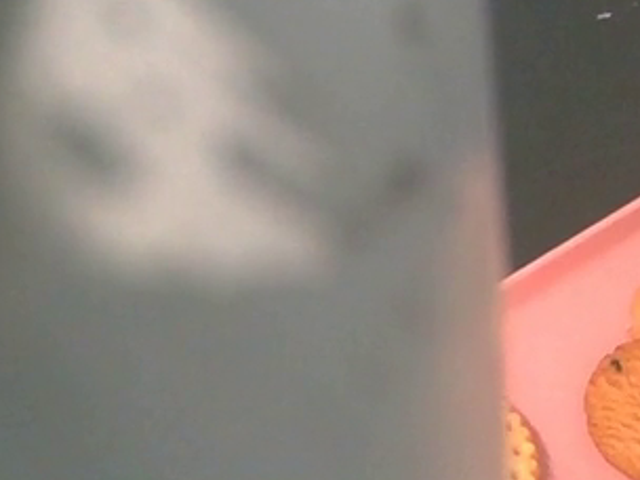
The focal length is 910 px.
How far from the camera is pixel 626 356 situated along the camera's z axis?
10.42 inches

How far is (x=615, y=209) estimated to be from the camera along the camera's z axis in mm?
309

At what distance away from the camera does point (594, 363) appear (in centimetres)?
27.6

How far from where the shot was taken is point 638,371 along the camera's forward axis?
25.9 centimetres

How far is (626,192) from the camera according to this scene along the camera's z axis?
31.3cm

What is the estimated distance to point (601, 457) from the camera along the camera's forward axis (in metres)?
0.259

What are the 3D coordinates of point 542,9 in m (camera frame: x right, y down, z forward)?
(0.091, -0.095, 0.372)

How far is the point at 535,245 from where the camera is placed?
304 millimetres

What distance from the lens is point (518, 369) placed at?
277 mm

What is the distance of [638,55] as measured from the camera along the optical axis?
1.151 feet
